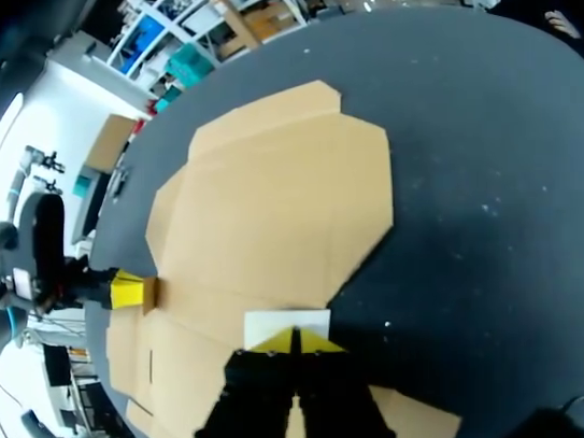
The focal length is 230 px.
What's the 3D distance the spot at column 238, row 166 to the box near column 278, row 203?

approximately 2.6 in

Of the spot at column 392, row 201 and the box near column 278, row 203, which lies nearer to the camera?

the spot at column 392, row 201

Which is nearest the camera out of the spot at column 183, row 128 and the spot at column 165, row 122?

the spot at column 183, row 128

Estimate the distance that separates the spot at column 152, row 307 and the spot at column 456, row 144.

approximately 11.6 in

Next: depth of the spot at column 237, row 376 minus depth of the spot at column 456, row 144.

approximately -2.0 in

